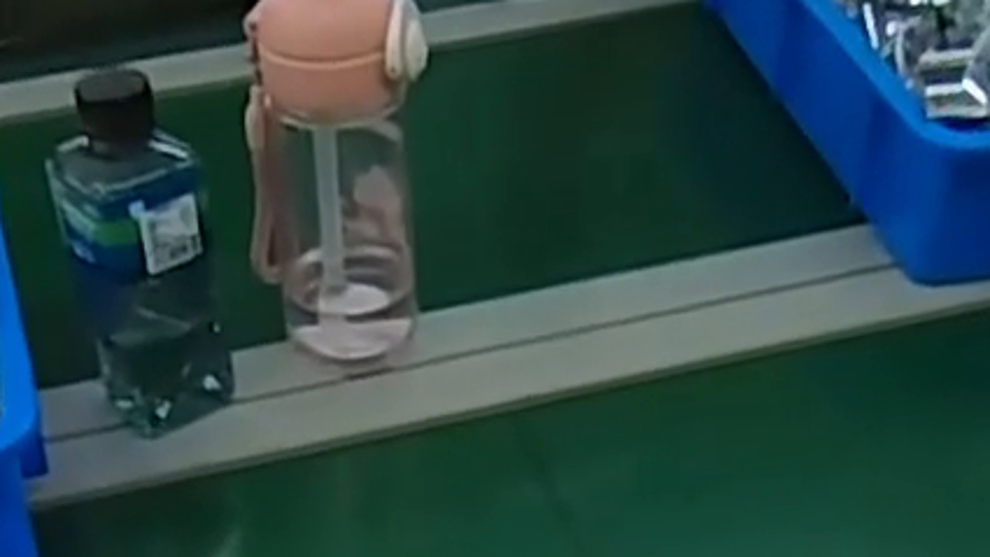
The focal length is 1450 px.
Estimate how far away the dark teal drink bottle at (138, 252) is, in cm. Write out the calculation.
Endpoints: (94, 70), (191, 421)
True size ≈ 16.6 cm
Size in pixels = √((191 - 94)² + (421 - 70)²) = 364 px
Depth = focal length × true size / size in pixels = 1450 × 16.6 / 364 = 66.1 cm
